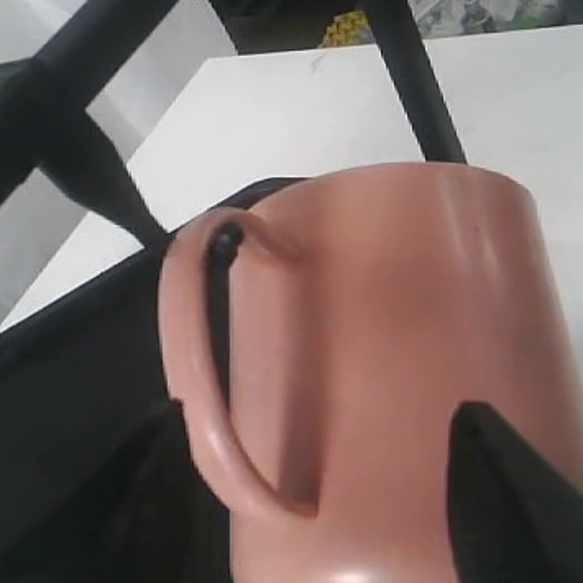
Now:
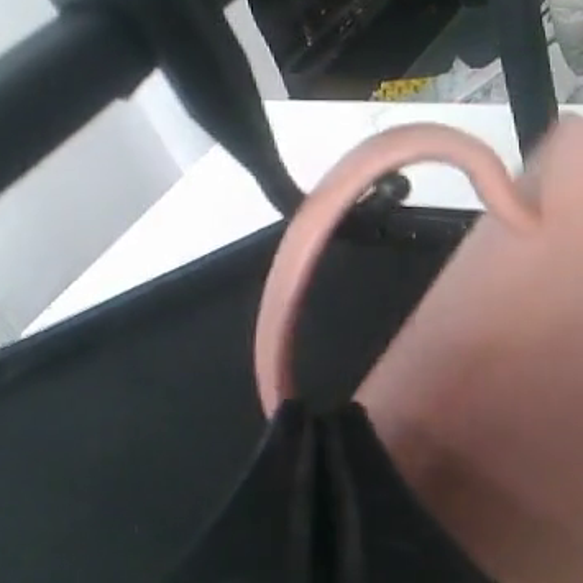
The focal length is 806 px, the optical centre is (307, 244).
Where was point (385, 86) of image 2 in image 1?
[338, 20]
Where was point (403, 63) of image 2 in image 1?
out of view
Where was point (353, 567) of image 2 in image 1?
on the gripper
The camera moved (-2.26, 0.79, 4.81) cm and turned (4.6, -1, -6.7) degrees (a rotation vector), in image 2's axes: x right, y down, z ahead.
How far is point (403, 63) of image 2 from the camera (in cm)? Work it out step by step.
In image 1: out of view, so can't triangulate
Depth by eye: about 214.5 cm
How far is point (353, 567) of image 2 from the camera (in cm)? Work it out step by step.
In image 1: it moves with the camera, so can't triangulate
Depth by eye: about 7.5 cm
